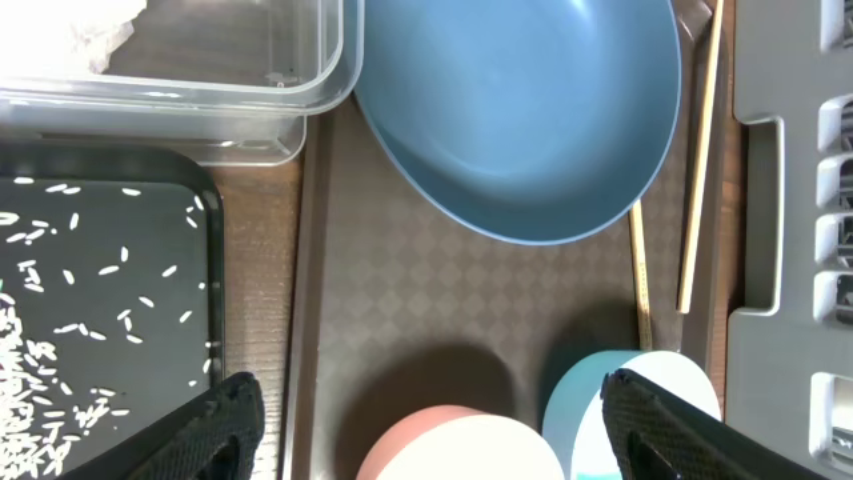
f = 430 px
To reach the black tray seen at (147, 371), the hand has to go left.
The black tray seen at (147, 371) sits eight inches from the camera.
